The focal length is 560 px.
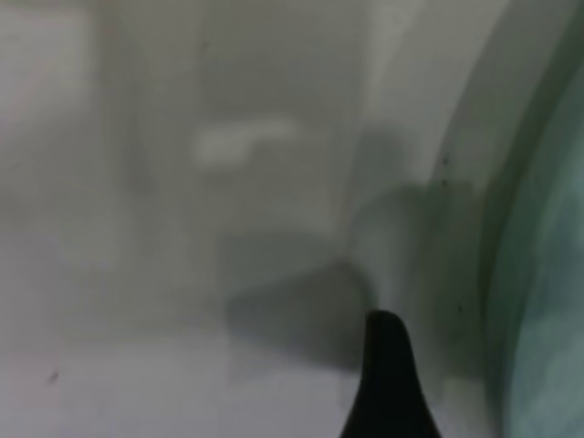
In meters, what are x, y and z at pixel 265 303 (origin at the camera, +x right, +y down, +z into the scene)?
(-0.007, 0.017, 0.121)

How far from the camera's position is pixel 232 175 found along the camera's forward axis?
10.8 cm

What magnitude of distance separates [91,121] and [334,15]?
47mm

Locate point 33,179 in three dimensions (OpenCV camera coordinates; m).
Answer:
(-0.046, -0.008, 0.098)

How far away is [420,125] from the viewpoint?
11.5 centimetres

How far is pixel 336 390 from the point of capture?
13.5 centimetres

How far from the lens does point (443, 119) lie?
11.5cm

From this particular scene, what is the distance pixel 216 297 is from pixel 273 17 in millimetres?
56

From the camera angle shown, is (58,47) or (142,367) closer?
(58,47)

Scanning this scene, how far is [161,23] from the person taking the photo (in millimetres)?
95

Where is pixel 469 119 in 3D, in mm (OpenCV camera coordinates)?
(36, -22, 117)

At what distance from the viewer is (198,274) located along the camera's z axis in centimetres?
11.4

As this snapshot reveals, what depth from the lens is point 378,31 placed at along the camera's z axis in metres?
0.105

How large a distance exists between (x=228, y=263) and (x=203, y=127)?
0.094ft

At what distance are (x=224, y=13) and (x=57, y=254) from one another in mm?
54

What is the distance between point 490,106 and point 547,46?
0.016 metres

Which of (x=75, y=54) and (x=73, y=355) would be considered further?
(x=73, y=355)

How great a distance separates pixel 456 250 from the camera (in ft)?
0.424

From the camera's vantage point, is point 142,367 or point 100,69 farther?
point 142,367

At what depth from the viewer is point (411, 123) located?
11.4 cm
